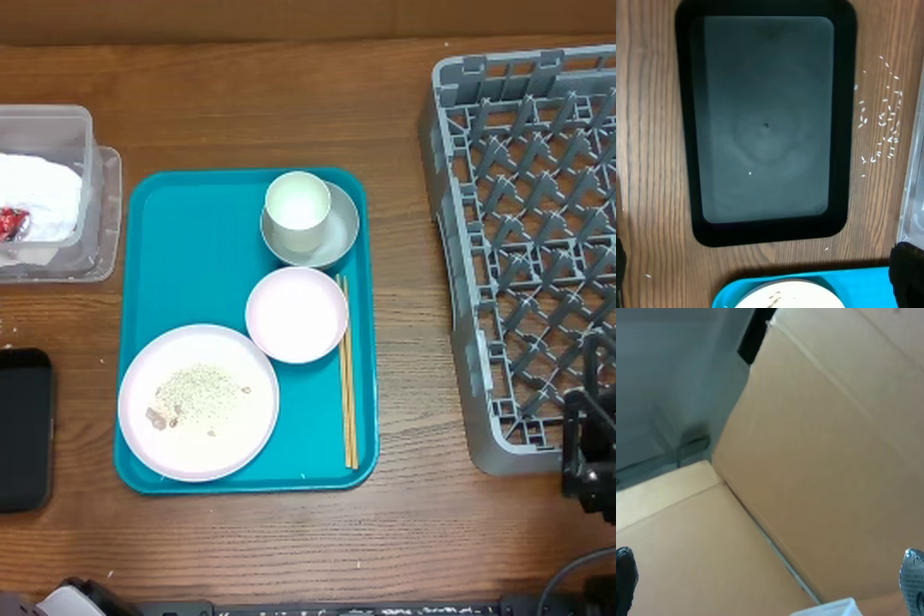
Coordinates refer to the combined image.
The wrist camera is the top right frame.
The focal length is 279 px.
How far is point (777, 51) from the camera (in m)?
0.321
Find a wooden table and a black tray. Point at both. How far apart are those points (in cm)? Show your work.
Wooden table: pixel (648, 128), depth ≈ 32.3 cm
Black tray: pixel (767, 121), depth ≈ 33.7 cm
Difference in the image plane ≈ 13.9 cm
Depth difference = 33.7 − 32.3 = 1.4 cm
Straight-line distance = √(difference in the image plane² + depth difference²) = √(13.9² + 1.4²) = 14.0 cm
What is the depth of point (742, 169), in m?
0.347
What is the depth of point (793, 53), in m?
0.324
